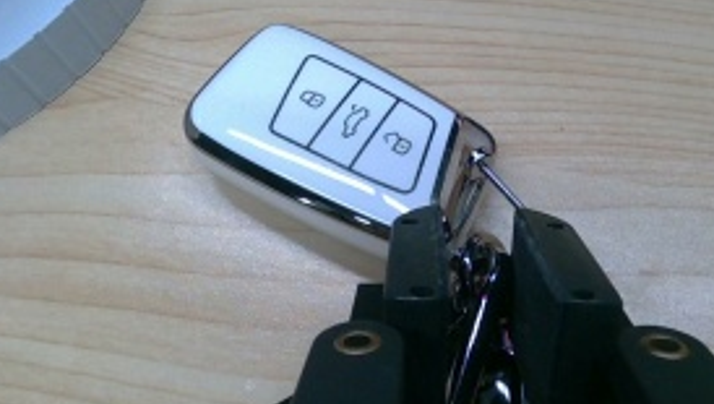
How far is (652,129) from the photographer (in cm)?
12.9

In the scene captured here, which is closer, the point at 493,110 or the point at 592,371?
the point at 592,371

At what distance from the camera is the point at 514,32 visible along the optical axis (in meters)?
0.149

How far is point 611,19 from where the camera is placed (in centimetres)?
14.6

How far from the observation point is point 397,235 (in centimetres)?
8.7

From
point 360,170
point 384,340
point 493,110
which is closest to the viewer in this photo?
point 384,340

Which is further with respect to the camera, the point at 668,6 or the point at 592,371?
the point at 668,6

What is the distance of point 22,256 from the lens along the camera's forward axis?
13.5 cm

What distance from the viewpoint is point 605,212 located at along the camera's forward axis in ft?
0.395

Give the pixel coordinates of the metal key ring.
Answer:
(496, 181)

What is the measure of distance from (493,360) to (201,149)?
76mm

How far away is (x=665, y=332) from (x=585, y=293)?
0.037 feet

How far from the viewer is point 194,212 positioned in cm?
13.5

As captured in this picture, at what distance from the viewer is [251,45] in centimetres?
13.5

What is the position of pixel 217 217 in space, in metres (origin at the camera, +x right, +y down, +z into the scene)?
(-0.031, 0.004, 0.133)

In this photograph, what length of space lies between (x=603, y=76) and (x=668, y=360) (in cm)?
9.4

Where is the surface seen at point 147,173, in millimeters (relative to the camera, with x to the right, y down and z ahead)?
(-49, -6, 142)

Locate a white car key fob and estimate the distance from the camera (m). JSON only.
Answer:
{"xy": [324, 142], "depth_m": 0.119}

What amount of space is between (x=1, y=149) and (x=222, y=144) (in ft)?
0.213
